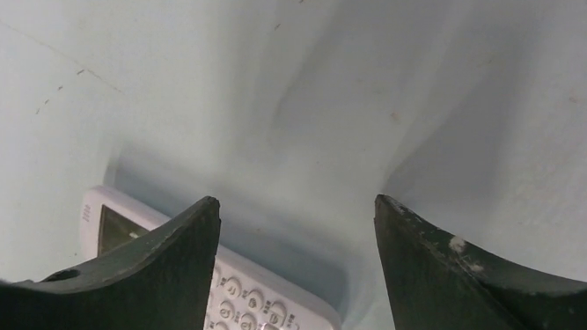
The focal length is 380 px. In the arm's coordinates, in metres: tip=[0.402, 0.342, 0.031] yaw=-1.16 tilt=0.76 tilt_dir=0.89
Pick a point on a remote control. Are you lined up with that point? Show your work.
Remote control: at (277, 325)
Spot straight below the gripper: (309, 192)
Offset right in the image ~ -0.006 m
Offset up in the image ~ -0.054 m
Image right, in the arm's axes = (cos(yaw), sin(yaw)) = (cos(-1.16), sin(-1.16)) = (0.399, -0.917)
Image up, in the arm's axes = (-sin(yaw), cos(yaw)) = (0.917, 0.399)
Move = offset right * image right + offset up * image up = -0.006 * (0.399, -0.917) + (-0.054) * (0.917, 0.399) = (-0.052, -0.016) m
Target = tip + move = (0.402, 0.342) + (-0.052, -0.016) = (0.350, 0.326) m
Length of the move = sqrt((-0.052)**2 + (-0.016)**2) = 0.054 m
Lined up (within 0.02 m)? 0.054 >= 0.02, so no
